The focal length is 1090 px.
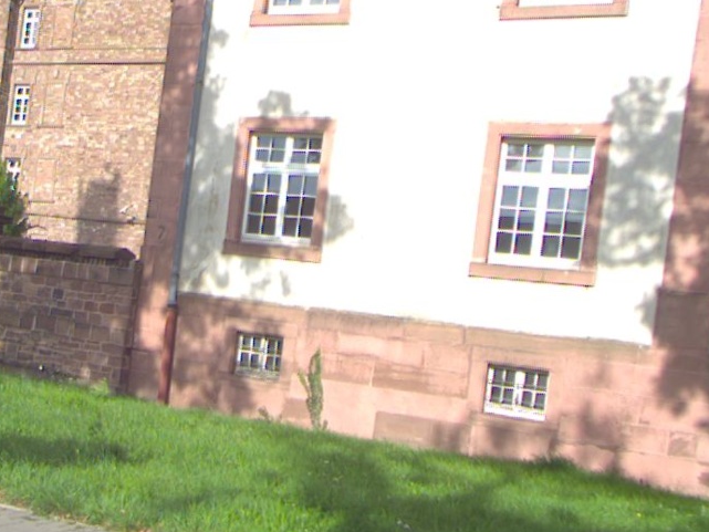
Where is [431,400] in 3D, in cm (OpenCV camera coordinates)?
(101, 176, 1506)

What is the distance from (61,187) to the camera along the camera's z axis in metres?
55.1

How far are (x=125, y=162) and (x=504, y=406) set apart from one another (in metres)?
41.6

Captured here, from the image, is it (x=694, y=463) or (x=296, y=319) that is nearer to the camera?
(x=694, y=463)

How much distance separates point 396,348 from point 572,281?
2.45 meters

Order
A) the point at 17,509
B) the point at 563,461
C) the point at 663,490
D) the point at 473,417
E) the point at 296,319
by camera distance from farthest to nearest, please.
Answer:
1. the point at 296,319
2. the point at 473,417
3. the point at 563,461
4. the point at 663,490
5. the point at 17,509

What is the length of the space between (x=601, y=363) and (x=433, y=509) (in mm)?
6601

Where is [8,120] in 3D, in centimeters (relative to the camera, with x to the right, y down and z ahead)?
(-1854, -762, 5701)

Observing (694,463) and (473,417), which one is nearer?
(694,463)

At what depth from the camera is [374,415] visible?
15302 millimetres

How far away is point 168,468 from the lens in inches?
343

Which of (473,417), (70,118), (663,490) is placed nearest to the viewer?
(663,490)

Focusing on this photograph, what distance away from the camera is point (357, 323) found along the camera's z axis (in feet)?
50.9

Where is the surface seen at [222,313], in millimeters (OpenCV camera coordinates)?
(-1983, 678, 16272)

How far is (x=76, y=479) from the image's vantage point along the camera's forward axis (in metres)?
7.31

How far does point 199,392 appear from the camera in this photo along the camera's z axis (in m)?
16.3

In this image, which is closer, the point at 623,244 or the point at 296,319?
the point at 623,244

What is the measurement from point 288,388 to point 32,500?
895 centimetres

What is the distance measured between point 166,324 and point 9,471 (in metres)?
9.40

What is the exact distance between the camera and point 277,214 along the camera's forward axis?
1994 cm

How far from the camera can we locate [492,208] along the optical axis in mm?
15129

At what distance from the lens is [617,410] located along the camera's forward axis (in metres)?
14.2

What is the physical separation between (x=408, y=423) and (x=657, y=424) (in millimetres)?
3110
